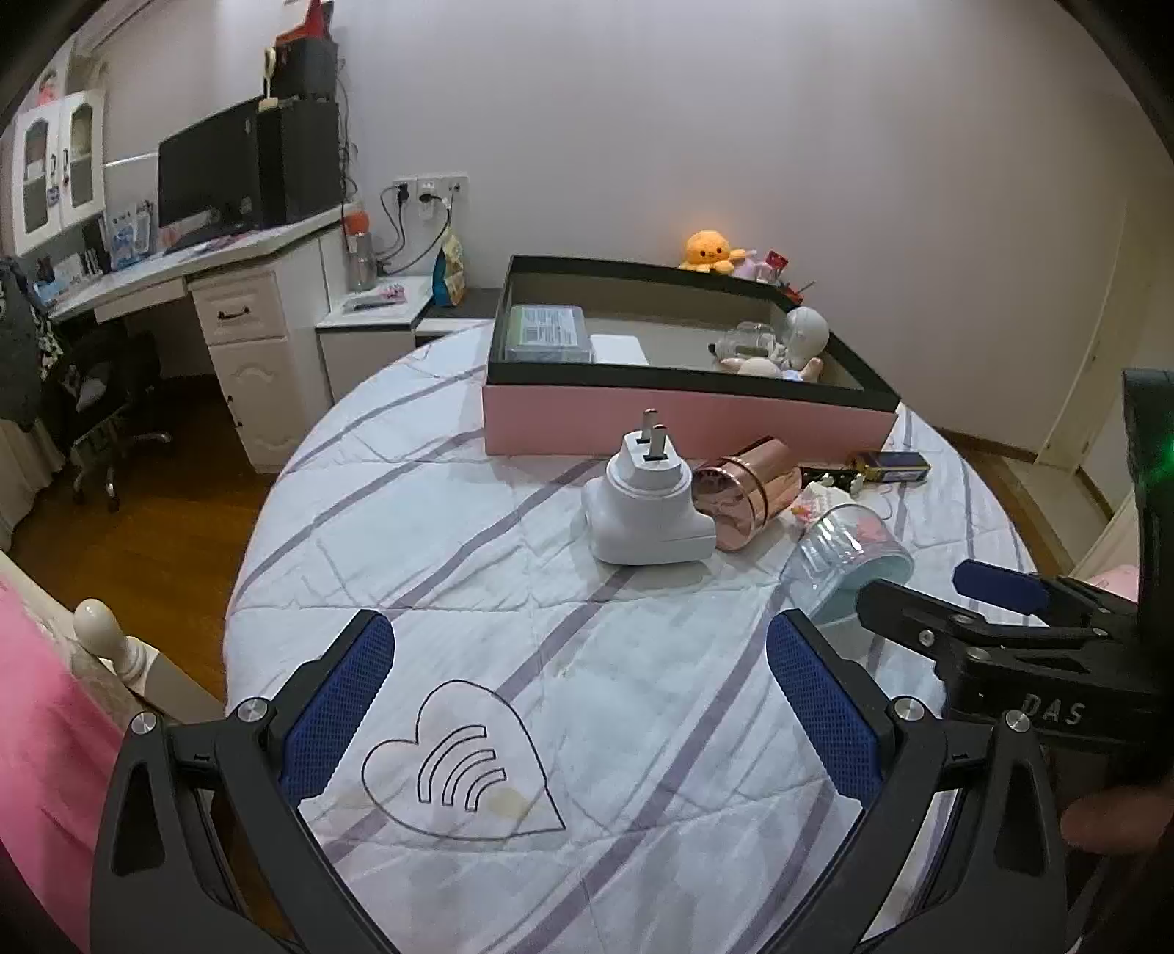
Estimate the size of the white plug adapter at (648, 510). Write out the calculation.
True size ≈ 6.0 cm
Edge pixels: (635, 431), (657, 563)
Size in the image = √((657 − 635)² + (563 − 431)²) = 134 px
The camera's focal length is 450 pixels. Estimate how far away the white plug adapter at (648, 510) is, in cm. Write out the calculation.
Distance from the camera = focal length × true size ÷ size in the image = 450 × 6.0 ÷ 134 = 20.1 cm
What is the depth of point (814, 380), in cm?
30.9
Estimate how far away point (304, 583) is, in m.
0.177
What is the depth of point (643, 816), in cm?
12.2
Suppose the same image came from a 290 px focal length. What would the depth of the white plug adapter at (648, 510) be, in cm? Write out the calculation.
Distance from the camera = focal length × true size ÷ size in the image = 290 × 6.0 ÷ 134 = 13.0 cm
